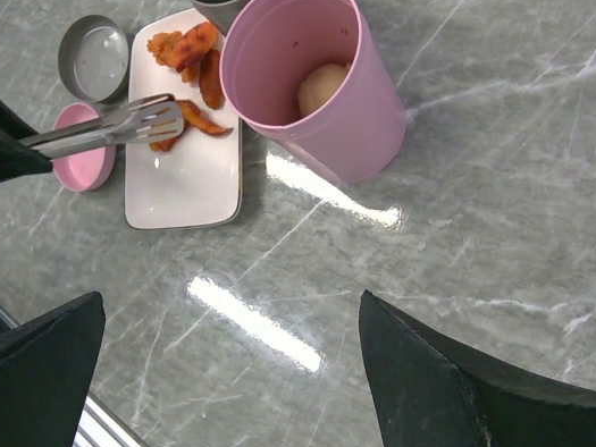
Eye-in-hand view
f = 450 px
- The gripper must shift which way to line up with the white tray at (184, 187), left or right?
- Pretty sure it's left.
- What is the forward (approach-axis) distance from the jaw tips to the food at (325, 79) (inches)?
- Something like 11.6 in.
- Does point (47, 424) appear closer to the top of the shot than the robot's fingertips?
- No.
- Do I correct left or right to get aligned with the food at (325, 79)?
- Right, as far as I can tell.
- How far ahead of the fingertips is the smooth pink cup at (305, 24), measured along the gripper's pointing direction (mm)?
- Close to 277 mm.
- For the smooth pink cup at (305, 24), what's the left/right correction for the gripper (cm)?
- About 5.1 cm right, I think.
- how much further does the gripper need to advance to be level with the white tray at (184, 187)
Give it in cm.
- Something like 29.6 cm.
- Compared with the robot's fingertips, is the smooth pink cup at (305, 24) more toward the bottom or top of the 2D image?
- The smooth pink cup at (305, 24) is nearer the top of the 2D image than the robot's fingertips.
